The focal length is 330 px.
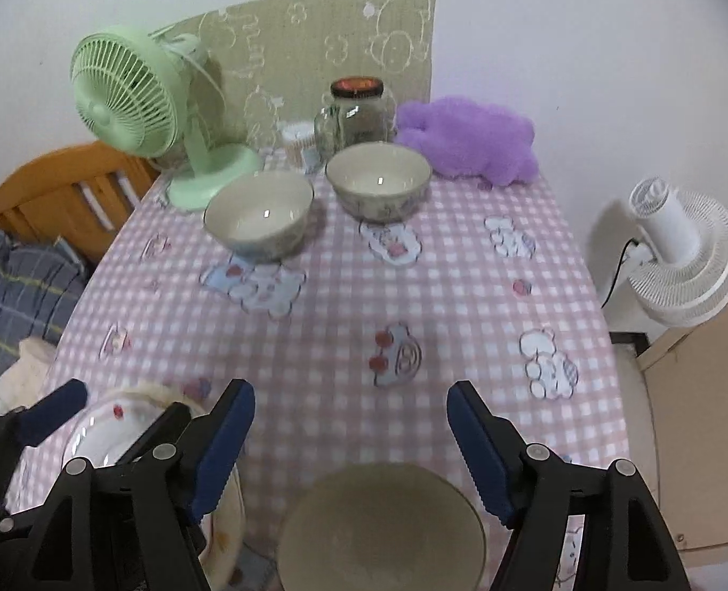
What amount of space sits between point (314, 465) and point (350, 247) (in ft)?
0.806

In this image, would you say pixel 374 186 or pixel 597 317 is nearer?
pixel 597 317

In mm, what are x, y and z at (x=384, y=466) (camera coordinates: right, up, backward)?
(14, -104, -182)

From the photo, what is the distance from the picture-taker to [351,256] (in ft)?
1.247

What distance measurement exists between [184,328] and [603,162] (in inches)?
30.07

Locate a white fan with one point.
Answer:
[684,256]

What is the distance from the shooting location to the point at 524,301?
0.337 metres

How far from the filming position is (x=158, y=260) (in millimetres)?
391

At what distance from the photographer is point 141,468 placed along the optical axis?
61mm

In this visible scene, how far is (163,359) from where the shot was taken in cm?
30.4

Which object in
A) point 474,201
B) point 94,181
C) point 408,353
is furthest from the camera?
point 94,181

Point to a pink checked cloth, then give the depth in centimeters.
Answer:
(353,309), 33.7 centimeters

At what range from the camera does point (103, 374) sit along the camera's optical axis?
0.291 metres

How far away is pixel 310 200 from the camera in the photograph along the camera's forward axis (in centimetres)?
33.8

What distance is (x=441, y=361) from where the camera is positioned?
0.301 metres

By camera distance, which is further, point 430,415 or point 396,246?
point 396,246

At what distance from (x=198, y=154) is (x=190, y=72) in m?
0.144

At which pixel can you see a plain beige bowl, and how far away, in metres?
(380,543), 0.163 metres

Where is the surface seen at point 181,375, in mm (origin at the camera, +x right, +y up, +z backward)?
(-187, -83, -294)
